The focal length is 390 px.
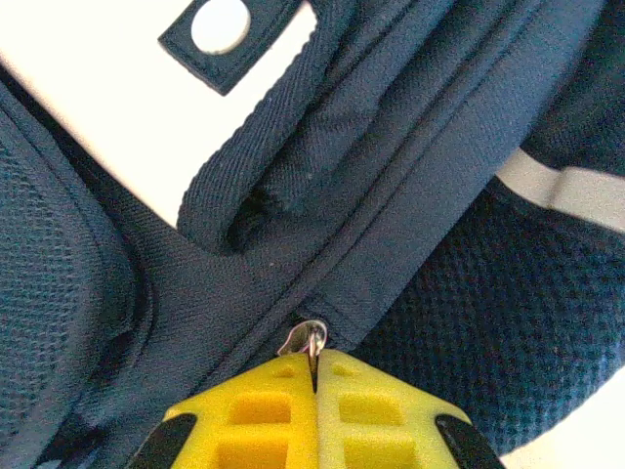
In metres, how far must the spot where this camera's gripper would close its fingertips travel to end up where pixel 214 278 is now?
0.039

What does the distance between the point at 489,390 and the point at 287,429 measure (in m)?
0.068

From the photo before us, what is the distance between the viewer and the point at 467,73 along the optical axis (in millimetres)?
93

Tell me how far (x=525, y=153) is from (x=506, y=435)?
7.6 centimetres

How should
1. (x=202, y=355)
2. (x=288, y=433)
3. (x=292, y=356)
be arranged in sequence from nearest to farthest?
(x=288, y=433) < (x=292, y=356) < (x=202, y=355)

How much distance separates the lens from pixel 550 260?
0.105 metres

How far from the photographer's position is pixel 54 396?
100 mm

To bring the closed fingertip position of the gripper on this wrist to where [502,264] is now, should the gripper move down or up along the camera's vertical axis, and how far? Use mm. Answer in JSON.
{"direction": "up", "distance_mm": 25}

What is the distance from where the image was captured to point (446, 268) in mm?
116

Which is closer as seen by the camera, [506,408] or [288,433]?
[288,433]

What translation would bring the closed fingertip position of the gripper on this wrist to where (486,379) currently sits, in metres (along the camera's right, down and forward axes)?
(0.046, 0.006, 0.009)

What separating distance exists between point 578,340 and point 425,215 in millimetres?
50

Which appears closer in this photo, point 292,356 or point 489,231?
point 292,356

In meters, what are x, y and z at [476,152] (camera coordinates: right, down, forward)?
(0.043, -0.021, 0.098)

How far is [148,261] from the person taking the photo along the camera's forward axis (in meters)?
0.116

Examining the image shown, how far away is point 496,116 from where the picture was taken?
97 mm

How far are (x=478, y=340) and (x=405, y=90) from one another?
0.071 metres

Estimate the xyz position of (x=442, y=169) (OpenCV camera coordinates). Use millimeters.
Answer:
(34, -17, 98)

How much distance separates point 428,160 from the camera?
9.7cm

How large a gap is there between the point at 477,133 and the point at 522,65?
1.9 centimetres

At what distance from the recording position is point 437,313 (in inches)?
4.49

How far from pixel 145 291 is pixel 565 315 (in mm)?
118

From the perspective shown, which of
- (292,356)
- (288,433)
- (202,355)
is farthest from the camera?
(202,355)

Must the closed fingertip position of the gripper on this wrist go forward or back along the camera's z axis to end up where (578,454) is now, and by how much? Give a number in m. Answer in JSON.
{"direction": "forward", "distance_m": 0.049}

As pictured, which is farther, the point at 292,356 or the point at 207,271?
the point at 207,271

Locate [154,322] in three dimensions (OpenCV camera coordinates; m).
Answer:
(-0.047, 0.026, 0.115)

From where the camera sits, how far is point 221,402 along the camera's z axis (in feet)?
0.223
